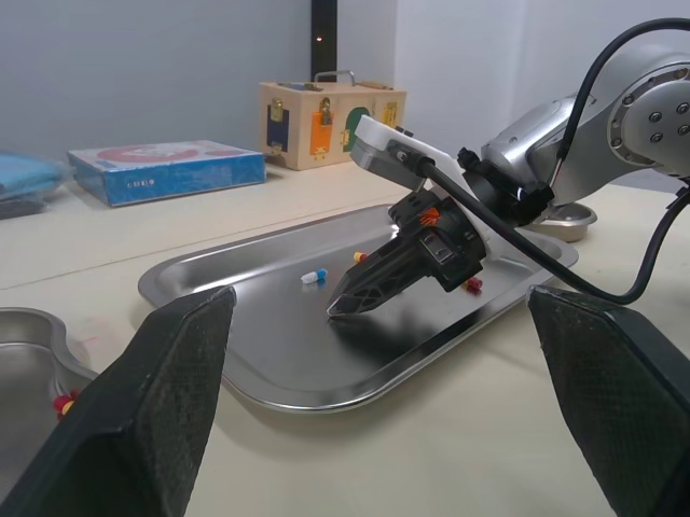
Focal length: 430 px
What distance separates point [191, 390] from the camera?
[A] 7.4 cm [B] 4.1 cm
A

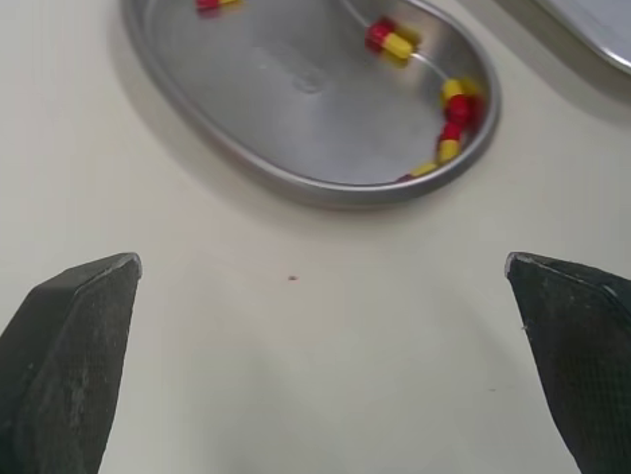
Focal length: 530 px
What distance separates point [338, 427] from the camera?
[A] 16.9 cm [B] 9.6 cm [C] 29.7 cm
A

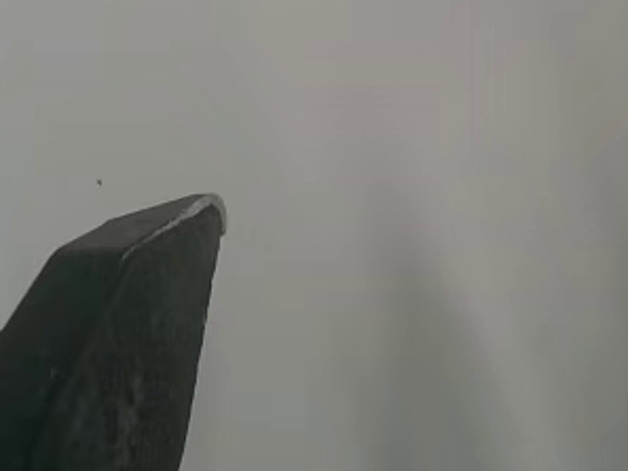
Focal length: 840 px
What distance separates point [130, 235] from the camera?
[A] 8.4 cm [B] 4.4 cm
A

